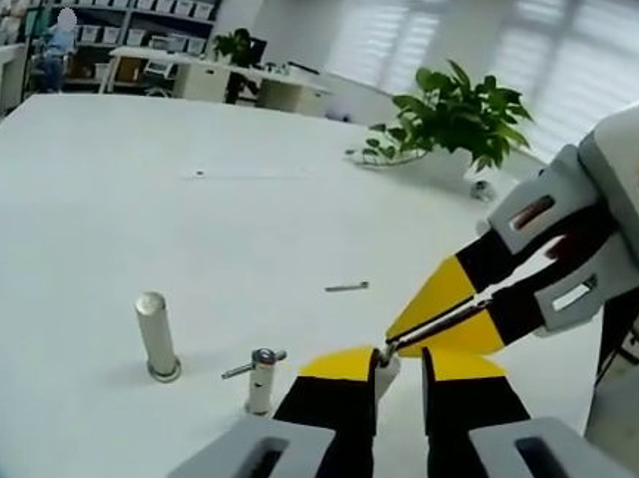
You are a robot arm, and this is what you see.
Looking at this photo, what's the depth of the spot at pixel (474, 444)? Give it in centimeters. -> 5.0
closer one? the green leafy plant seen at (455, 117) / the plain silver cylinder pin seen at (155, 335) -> plain silver cylinder pin
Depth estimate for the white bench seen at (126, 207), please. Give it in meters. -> 0.335
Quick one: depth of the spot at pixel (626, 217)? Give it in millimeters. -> 87
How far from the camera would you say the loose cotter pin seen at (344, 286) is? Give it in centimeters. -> 33.5
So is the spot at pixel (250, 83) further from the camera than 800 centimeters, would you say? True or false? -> false
